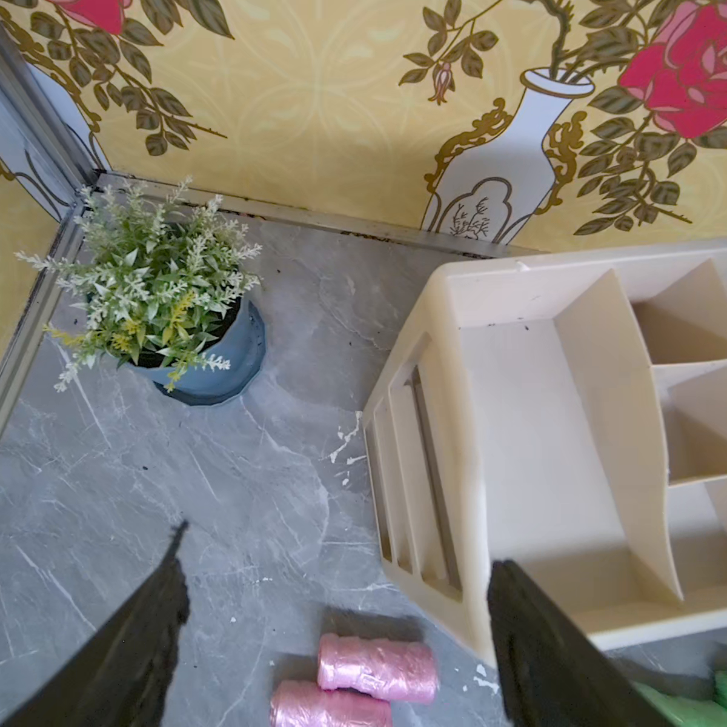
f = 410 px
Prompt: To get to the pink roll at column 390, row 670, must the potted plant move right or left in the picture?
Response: Right.

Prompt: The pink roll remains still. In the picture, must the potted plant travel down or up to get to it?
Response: Down.

